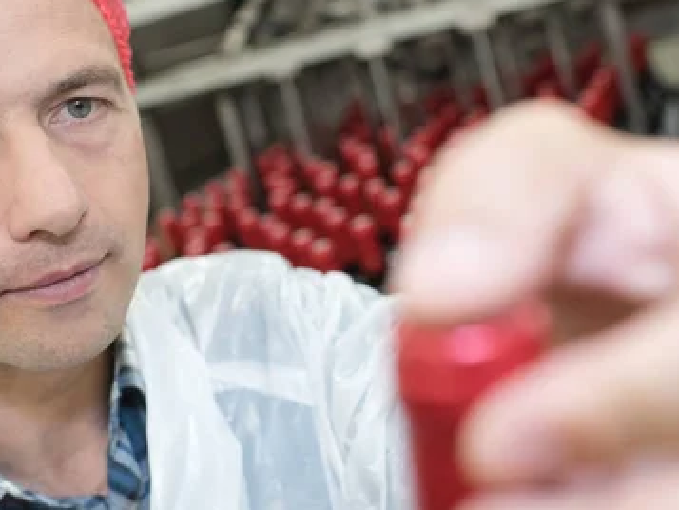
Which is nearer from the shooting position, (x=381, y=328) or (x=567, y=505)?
(x=567, y=505)

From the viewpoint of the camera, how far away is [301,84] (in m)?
3.25

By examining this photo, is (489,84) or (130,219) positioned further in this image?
(489,84)

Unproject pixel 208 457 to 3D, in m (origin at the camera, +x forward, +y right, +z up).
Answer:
(1.11, -0.16, -0.25)

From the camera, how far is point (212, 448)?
1.12m

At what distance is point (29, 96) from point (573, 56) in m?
2.69

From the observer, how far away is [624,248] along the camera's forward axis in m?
0.44

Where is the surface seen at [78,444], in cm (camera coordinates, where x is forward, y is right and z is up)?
(117, -34, -25)

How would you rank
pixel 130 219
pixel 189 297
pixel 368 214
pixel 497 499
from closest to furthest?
pixel 497 499 → pixel 130 219 → pixel 189 297 → pixel 368 214

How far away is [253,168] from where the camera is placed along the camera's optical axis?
2837 millimetres

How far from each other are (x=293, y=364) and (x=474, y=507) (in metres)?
0.90

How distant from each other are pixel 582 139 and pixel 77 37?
73cm

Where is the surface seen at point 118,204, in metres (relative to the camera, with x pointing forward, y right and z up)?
(1.02, -0.25, 0.06)

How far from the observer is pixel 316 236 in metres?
2.17

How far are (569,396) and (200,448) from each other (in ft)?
2.82

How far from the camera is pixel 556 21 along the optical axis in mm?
2581

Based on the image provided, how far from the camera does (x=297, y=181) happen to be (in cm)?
264

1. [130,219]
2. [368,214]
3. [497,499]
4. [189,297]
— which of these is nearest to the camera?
[497,499]

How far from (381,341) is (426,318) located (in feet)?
2.50

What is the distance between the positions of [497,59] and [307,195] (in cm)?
102

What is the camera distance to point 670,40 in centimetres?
359

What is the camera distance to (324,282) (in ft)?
4.14

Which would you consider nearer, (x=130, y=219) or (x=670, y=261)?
(x=670, y=261)
